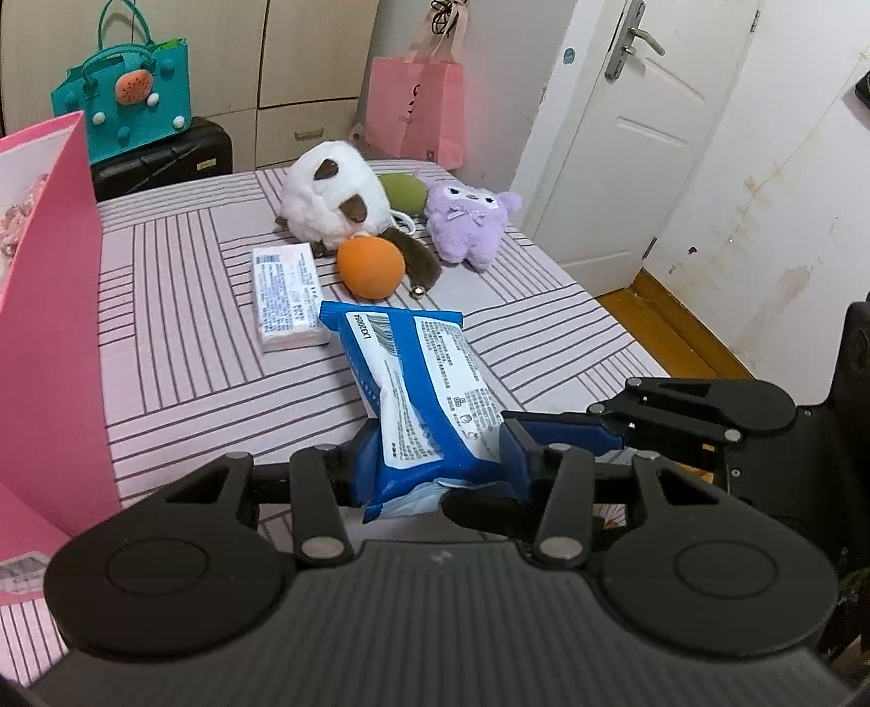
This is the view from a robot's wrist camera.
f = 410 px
true width of the purple plush at (466, 224) = 64 mm
the purple plush at (466, 224) depth from viewpoint = 305 mm
depth reading for the green ball at (406, 192) = 324 mm
